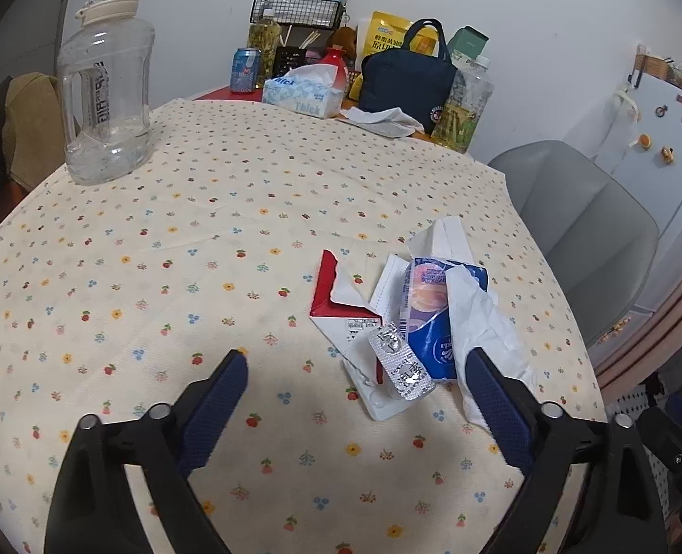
What's the distance to the blue snack wrapper at (x=431, y=319) from the camera position? Give it in mm.
Answer: ~161 mm.
What's the distance to the crumpled white tissue at (x=486, y=329) from the camera position? Give it in mm.
Answer: ~155 mm.
What's the distance to pixel (x=399, y=91) from the camera position? Give it in mm.
Answer: ~539 mm.
What's the distance to pixel (x=302, y=413) from the camera position? Give it in mm.
Answer: ~136 mm.
What's the distance to the navy bag at (x=409, y=83) from the camera position? Give it in mm.
Answer: ~523 mm.
What's the distance to the foil blister pack at (x=400, y=362) from the camera position? Give it in mm.
Answer: ~134 mm.
Checking: how far is the tissue box at (x=303, y=94) from the navy bag at (x=409, y=83)? Give it in mm.
Answer: ~253 mm.
From where this photo was taken, how far away is the torn red-and-white carton at (x=339, y=301)? Give it in mm.
Answer: ~179 mm.
